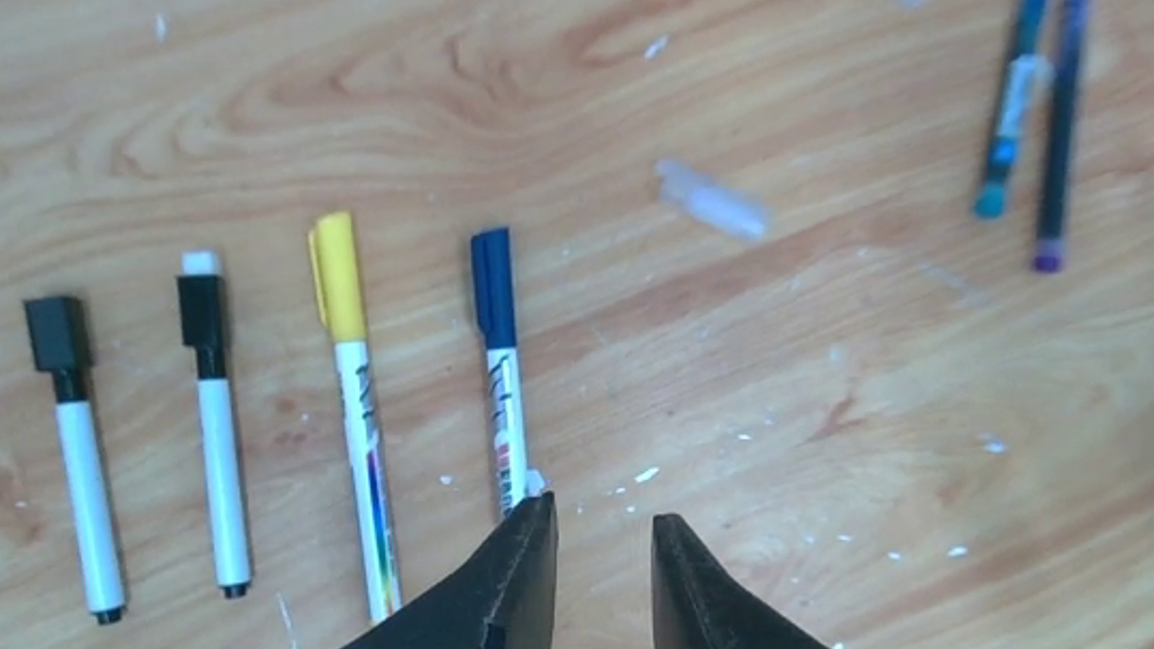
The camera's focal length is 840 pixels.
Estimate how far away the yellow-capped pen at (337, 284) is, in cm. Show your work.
Actual size ~ 4.1 cm
Opposite edges: (328, 215), (345, 341)
Size in pixels = sqrt((345 - 328)**2 + (341 - 215)**2) = 127 px
Depth = focal length * actual size / size in pixels = 840 * 4.1 / 127 = 27.1 cm
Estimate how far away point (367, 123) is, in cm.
28.1
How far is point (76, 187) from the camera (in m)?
0.27
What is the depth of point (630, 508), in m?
0.30
